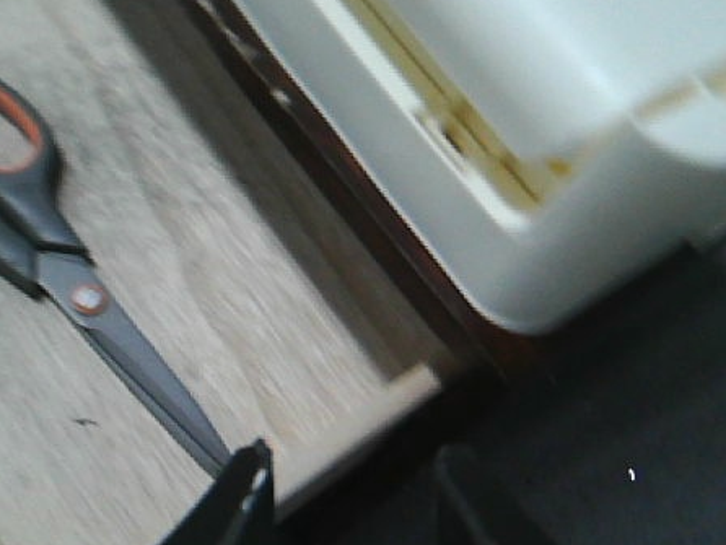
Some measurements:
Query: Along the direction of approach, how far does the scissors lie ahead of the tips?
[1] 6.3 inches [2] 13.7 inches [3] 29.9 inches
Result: 1
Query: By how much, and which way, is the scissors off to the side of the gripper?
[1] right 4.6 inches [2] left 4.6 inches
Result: 2
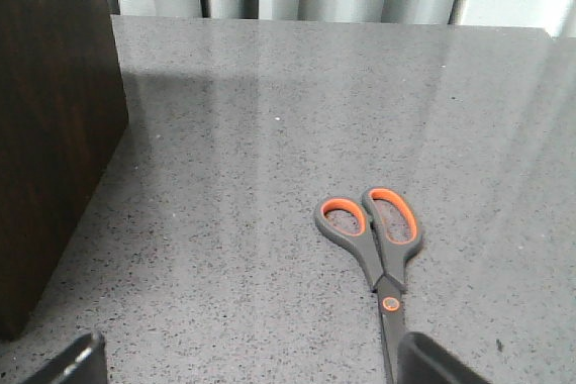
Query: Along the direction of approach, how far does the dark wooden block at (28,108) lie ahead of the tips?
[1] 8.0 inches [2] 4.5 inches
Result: 1
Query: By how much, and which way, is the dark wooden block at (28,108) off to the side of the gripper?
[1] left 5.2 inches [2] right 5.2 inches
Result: 1
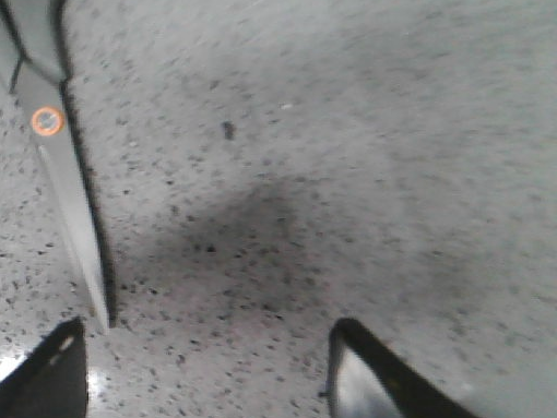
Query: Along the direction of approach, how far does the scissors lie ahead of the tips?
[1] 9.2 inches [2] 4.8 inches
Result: 2
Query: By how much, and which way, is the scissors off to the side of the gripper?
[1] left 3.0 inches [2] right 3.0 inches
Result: 1
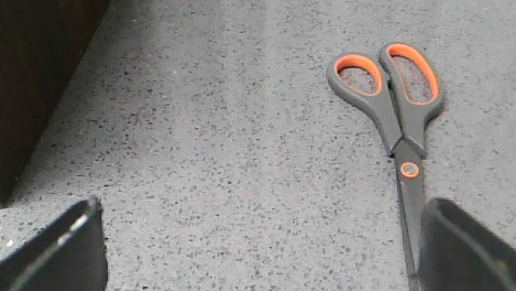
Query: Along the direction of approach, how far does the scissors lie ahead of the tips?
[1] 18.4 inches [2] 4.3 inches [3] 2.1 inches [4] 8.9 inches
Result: 4
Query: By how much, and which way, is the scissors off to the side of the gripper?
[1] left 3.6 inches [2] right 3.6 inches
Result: 2
